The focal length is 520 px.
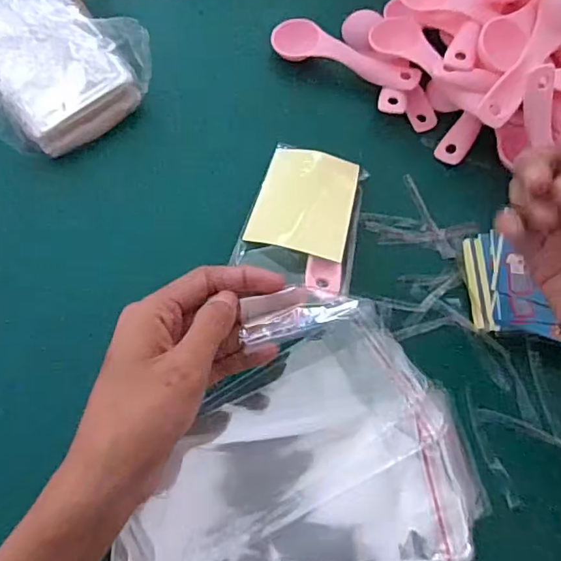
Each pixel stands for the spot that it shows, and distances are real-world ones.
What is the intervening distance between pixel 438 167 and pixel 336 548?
255mm

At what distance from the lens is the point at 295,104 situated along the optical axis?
15.55 inches

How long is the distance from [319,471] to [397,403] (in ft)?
0.198

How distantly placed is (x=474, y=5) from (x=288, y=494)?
0.344 m

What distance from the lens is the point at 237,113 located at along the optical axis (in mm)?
391

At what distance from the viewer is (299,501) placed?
1.006ft

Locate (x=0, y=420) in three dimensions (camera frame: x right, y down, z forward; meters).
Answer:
(-0.194, 0.095, 0.358)

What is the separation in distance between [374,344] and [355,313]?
23 mm

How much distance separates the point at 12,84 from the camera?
0.332 m

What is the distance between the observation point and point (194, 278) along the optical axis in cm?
25.9

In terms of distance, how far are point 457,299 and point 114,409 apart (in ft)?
0.732

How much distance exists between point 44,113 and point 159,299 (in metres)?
0.180

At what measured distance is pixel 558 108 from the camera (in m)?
0.346

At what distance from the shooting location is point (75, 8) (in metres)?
0.354

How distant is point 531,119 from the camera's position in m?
0.330

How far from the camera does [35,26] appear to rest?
0.342m

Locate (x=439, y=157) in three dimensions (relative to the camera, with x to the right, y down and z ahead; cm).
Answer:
(11.5, -9.1, 38.0)

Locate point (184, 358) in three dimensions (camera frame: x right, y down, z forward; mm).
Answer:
(-43, 33, 231)
